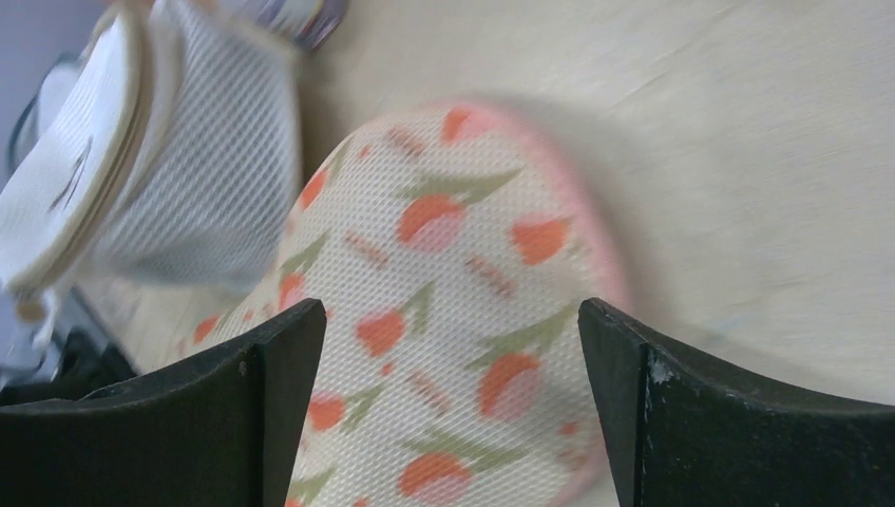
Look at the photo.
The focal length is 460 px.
[request] How close are the fingertips to the fabric @ (445, 247), distance-wise?
[reply] 2.9 cm
[request] Distance of the laundry bag @ (147, 198) from the gripper fingertips?
[reply] 14.8 cm
